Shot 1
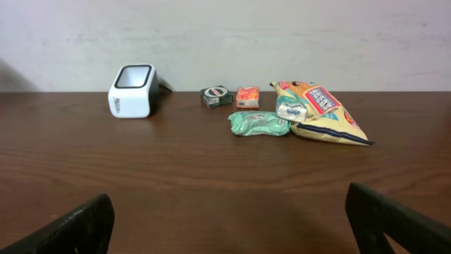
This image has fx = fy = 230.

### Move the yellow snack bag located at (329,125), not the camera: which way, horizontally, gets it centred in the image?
left

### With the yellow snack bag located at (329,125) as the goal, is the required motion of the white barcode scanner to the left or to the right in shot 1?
right

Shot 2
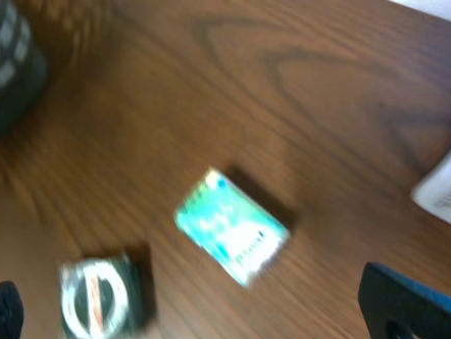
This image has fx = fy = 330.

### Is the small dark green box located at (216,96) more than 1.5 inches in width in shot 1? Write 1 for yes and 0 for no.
1

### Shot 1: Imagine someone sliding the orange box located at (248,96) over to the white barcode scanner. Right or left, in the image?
left

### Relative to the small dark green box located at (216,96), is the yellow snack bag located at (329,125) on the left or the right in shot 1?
right

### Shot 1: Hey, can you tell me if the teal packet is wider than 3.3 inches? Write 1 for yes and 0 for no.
0

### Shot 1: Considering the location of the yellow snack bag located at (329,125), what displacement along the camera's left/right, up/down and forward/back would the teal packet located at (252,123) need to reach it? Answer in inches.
right 5 inches / down 0 inches / back 2 inches

